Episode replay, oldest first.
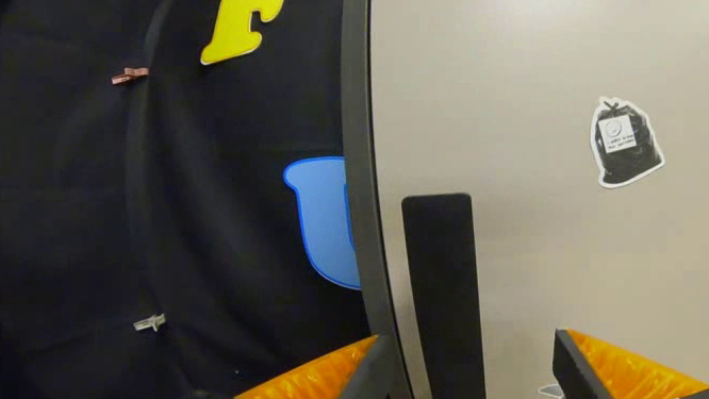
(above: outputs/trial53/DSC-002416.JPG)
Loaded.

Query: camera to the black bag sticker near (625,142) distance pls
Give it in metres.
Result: 0.141
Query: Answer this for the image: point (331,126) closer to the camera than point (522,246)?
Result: No.
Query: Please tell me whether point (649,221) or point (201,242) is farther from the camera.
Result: point (201,242)
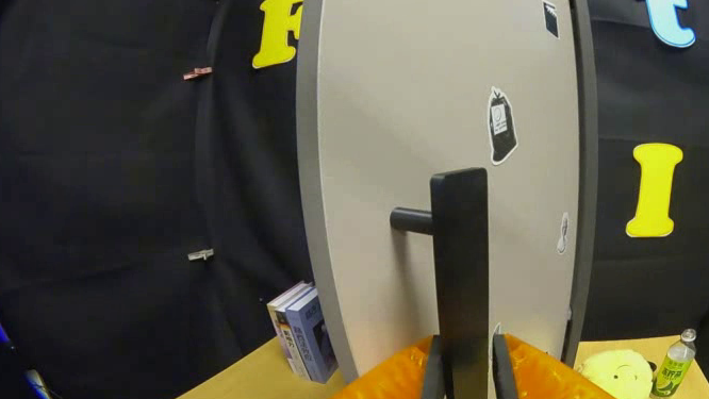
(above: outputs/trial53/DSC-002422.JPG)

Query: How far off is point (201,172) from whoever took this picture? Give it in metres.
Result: 1.115
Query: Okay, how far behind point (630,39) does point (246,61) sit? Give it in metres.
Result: 0.415
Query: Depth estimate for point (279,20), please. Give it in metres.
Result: 0.968
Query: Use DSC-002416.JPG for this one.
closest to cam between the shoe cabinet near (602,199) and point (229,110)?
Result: shoe cabinet near (602,199)
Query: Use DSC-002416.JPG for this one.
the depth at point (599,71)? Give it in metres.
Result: 0.141
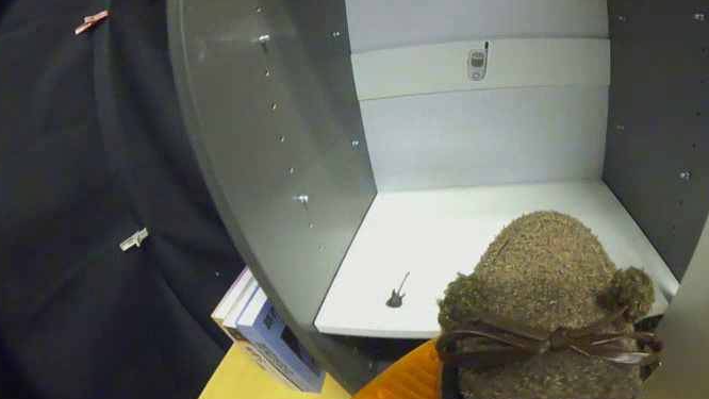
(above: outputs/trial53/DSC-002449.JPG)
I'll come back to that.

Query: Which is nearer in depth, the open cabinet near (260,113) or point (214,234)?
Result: open cabinet near (260,113)
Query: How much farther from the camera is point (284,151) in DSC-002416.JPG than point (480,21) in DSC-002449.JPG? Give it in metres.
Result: 0.369
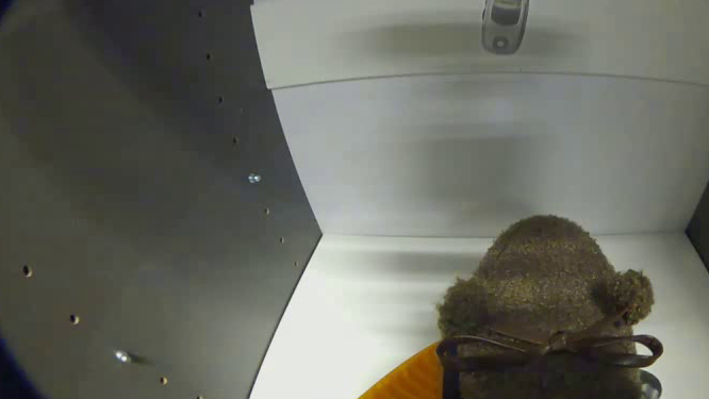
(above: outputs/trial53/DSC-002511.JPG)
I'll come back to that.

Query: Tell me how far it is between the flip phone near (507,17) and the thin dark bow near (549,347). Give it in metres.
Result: 0.178
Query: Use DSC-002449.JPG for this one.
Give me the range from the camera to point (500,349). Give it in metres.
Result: 0.091
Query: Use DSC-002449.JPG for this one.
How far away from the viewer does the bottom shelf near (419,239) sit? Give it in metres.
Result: 0.379
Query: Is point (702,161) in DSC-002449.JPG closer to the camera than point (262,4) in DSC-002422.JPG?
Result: Yes.
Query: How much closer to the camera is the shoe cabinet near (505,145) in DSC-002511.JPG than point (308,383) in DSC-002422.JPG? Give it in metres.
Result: 0.529
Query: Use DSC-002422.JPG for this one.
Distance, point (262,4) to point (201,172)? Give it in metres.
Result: 0.662
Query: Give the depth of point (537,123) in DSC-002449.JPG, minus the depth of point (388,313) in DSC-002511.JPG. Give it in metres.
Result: 0.164
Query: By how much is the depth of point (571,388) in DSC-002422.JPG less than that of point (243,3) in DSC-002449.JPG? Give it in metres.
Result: 0.139
